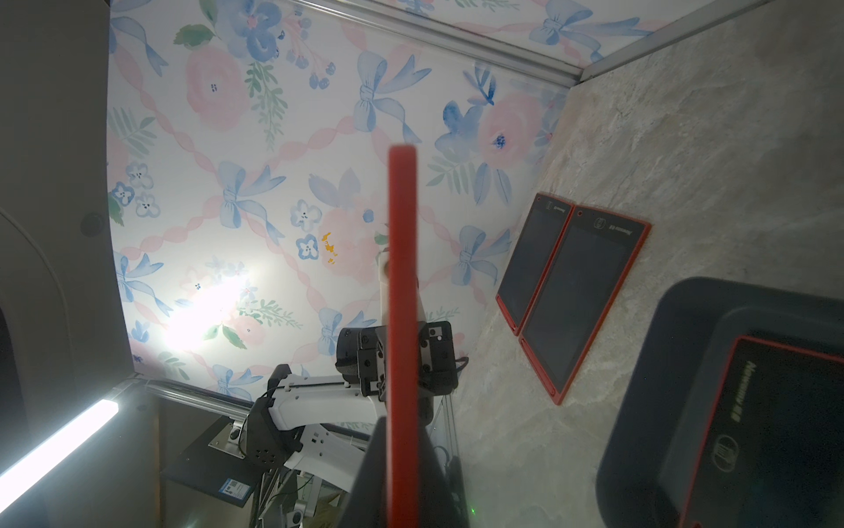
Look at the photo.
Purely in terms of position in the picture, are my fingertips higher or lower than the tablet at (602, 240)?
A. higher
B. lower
B

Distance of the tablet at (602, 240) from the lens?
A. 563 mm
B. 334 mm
B

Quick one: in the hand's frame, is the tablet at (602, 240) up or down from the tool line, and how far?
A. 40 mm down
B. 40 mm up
A

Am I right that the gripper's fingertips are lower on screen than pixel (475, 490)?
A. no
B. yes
A

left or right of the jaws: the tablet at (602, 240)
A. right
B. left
A

